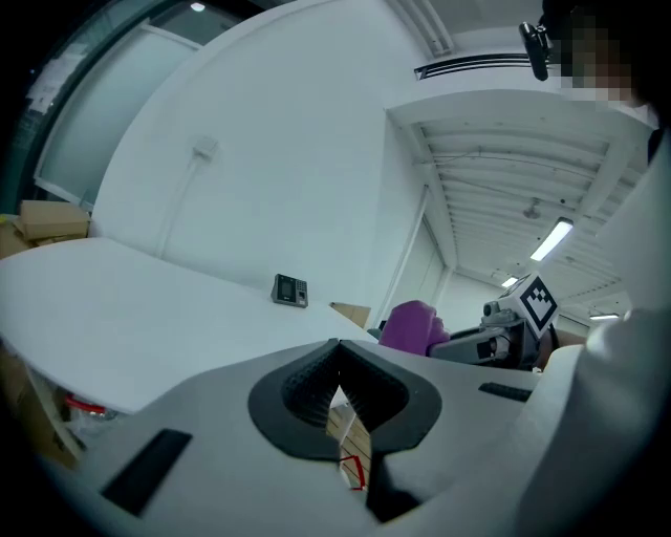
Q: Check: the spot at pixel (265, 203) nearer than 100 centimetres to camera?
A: Yes
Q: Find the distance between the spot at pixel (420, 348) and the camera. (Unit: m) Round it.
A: 0.17 metres
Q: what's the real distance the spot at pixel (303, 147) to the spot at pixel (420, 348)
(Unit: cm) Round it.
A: 100 centimetres
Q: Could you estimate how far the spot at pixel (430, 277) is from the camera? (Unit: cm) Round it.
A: 389 centimetres
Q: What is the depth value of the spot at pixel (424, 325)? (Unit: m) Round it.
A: 0.18 metres
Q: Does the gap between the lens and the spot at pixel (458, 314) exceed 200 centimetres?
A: Yes
